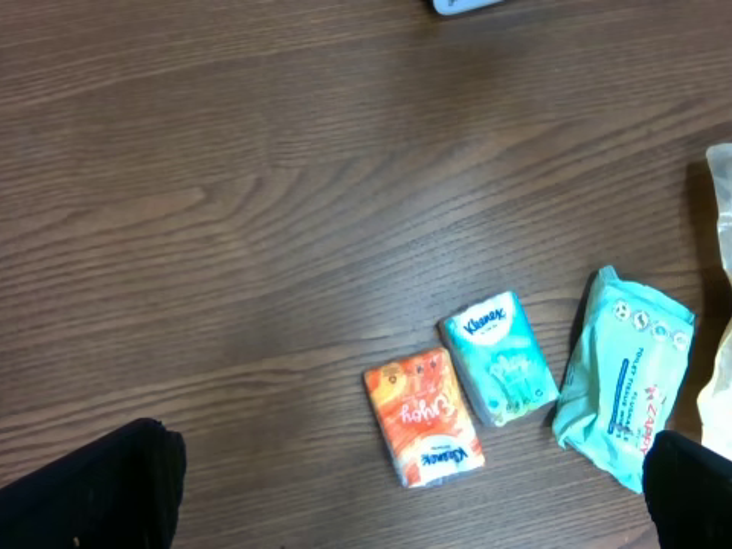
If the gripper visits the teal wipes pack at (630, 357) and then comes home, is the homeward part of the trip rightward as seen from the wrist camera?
No

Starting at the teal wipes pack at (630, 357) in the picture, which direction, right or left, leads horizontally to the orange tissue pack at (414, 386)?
Left

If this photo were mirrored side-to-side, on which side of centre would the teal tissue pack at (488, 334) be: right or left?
Left

